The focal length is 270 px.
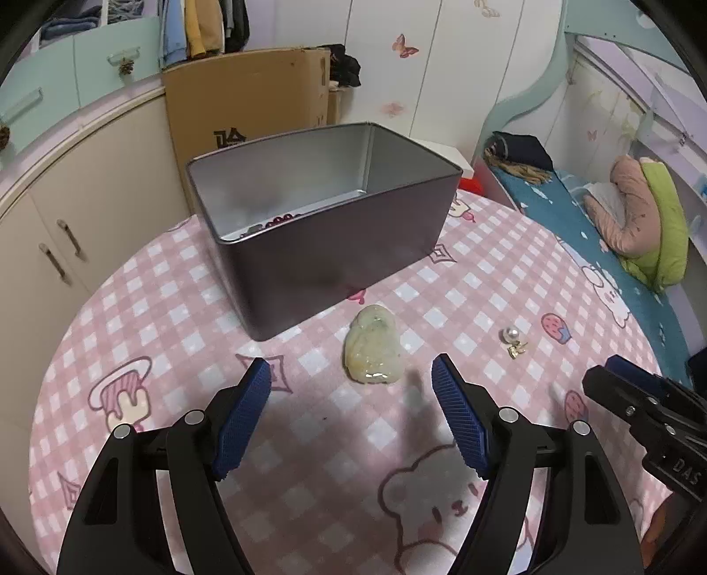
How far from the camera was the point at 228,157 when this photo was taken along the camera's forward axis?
0.469 ft

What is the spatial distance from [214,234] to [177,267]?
10.4 centimetres

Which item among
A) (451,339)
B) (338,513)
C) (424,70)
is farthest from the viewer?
(424,70)

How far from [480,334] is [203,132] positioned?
33.37 inches

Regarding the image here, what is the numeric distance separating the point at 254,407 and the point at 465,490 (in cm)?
10.6

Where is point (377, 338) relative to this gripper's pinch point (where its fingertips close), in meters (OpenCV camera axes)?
(0.015, -0.013, 0.008)

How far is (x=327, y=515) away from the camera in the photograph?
9.0 centimetres

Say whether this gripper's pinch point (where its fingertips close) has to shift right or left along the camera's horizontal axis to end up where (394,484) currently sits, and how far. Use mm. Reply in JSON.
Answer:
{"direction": "right", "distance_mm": 21}

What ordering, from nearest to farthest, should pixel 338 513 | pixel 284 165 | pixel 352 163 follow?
pixel 338 513 < pixel 284 165 < pixel 352 163

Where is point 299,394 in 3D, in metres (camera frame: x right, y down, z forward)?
(-0.024, 0.048, 0.125)

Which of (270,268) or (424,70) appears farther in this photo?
(424,70)

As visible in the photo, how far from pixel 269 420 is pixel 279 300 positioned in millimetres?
58

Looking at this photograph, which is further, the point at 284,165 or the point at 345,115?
the point at 345,115

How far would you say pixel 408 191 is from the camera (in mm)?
126

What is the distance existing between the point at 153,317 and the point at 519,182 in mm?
1375

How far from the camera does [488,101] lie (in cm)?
101.3

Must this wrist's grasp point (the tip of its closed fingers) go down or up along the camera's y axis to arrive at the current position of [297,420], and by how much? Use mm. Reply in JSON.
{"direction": "down", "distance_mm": 24}

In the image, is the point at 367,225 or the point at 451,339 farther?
the point at 451,339

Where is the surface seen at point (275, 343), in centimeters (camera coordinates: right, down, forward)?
(-3.9, 2.6, 14.0)

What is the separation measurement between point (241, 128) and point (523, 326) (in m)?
0.782

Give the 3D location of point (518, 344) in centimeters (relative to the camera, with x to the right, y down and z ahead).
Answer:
(11.0, 3.2, 15.0)

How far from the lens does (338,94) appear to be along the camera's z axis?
94.1cm

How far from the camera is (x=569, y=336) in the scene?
0.159 meters

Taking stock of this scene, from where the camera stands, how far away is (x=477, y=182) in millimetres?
1091

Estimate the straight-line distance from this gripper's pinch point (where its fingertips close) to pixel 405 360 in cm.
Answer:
3.2

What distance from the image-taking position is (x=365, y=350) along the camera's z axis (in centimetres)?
13.3

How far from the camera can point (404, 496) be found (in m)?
0.097
